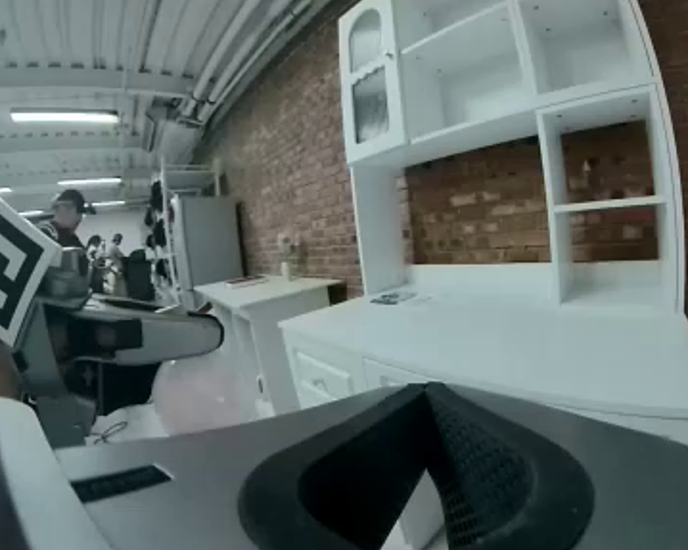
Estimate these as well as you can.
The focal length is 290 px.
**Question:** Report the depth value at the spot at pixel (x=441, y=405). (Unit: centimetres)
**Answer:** 9.1 cm

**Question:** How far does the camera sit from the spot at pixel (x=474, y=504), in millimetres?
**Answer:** 73 mm

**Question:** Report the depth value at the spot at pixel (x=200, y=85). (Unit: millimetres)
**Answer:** 2376 mm

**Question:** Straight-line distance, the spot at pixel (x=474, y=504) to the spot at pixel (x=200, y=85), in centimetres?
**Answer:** 323.2 cm

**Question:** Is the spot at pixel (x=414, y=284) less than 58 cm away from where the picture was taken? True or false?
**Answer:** false

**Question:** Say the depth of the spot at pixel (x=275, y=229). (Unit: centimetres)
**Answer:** 233.5 cm

